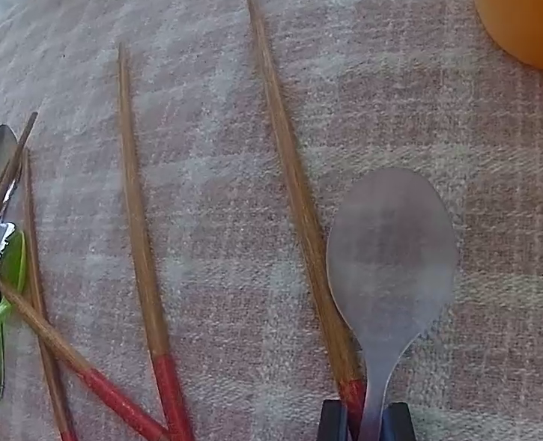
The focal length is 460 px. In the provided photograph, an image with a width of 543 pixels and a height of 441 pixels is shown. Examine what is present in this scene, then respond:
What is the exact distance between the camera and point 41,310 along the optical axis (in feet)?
0.658

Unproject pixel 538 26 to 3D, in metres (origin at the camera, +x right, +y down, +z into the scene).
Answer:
(0.072, -0.060, 0.108)

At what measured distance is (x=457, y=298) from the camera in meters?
0.118

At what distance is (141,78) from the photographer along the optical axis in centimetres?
22.0

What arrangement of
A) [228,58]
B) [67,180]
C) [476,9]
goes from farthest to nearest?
1. [67,180]
2. [228,58]
3. [476,9]

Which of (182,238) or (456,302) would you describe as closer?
(456,302)

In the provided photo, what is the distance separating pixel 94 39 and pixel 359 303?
24.0 cm

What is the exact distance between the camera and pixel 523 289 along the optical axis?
0.362 ft

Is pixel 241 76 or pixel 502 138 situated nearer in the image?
pixel 502 138

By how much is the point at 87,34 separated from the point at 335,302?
250mm

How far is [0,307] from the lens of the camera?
213 mm

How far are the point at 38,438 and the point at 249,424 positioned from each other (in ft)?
0.405

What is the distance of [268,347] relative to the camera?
140 millimetres

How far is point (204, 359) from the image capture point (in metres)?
0.151

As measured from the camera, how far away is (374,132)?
148mm

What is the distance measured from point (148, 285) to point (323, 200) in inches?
2.86

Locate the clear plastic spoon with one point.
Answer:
[389,260]

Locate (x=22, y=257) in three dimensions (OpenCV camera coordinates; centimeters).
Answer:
(-13.2, 1.4, 21.6)
